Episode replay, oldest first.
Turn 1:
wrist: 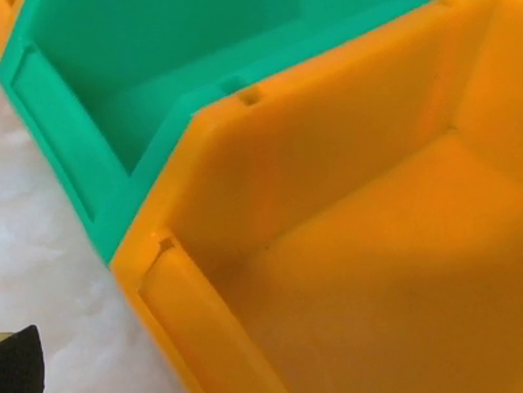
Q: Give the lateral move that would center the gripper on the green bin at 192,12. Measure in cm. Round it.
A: Left: 5 centimeters.
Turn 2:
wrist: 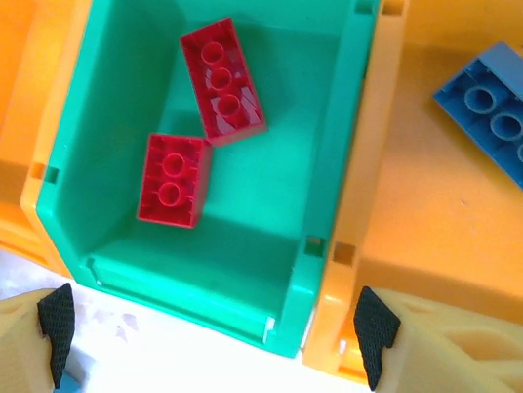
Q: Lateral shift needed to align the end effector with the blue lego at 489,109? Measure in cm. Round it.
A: Right: 13 centimeters.
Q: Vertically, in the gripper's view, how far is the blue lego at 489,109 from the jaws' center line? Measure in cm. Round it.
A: Up: 2 centimeters.
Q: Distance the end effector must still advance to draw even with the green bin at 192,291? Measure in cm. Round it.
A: About 7 centimeters.
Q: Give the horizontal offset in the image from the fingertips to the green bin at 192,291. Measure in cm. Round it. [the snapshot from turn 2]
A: Left: 1 centimeter.
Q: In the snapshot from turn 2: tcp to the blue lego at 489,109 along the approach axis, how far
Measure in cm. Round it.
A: About 9 centimeters.
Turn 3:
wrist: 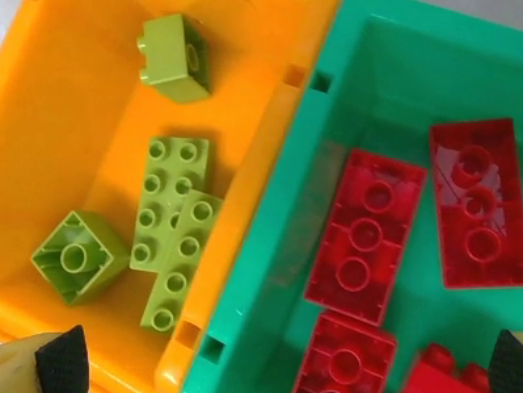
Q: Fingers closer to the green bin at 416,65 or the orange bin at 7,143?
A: The green bin.
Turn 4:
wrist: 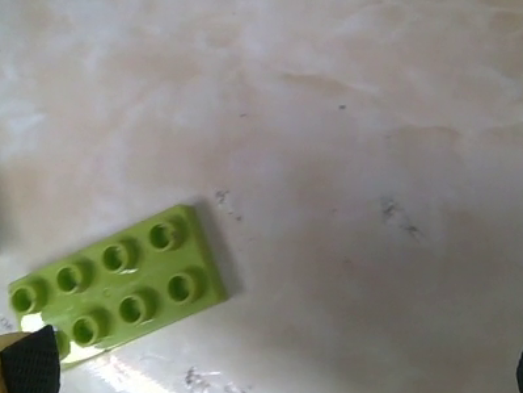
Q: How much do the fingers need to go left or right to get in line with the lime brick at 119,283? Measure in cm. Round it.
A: Left: 5 centimeters.
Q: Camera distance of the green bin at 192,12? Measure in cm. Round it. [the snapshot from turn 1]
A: About 26 centimeters.
